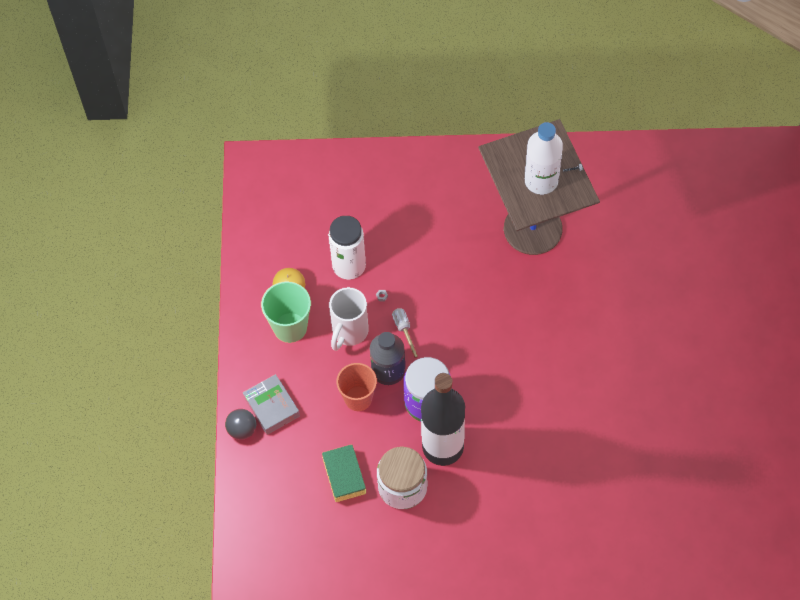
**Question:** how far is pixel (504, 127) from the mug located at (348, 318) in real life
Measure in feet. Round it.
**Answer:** 4

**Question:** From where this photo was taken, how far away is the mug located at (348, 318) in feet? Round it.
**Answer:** 11

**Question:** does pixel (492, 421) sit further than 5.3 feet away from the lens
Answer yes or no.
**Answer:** Yes

